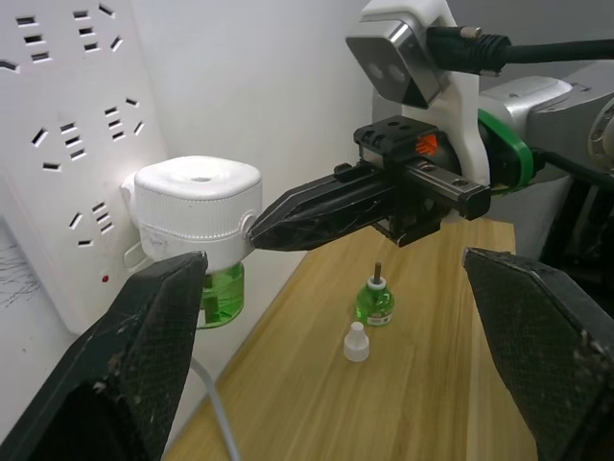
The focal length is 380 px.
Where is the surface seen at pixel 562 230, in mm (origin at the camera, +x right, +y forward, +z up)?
(611, 897, -3)

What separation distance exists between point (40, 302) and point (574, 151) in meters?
0.298

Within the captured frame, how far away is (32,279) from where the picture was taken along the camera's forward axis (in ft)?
0.616

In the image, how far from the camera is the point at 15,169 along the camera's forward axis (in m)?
0.160

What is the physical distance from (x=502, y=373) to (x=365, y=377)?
0.312 metres

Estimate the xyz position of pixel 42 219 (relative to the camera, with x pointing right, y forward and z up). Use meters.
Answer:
(-0.124, 0.176, 0.005)

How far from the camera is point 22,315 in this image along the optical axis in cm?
19.3

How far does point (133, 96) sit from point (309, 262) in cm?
37.4

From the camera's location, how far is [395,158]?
0.587 ft

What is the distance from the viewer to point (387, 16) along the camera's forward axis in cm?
14.8

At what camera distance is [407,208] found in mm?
192

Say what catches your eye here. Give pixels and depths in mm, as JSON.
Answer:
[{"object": "small white cap", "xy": [355, 342], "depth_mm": 383}]

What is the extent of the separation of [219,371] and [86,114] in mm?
297

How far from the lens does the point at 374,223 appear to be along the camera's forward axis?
0.204 meters

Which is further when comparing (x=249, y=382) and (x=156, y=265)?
(x=249, y=382)

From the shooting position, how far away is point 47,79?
16.6 centimetres

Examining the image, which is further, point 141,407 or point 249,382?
point 249,382
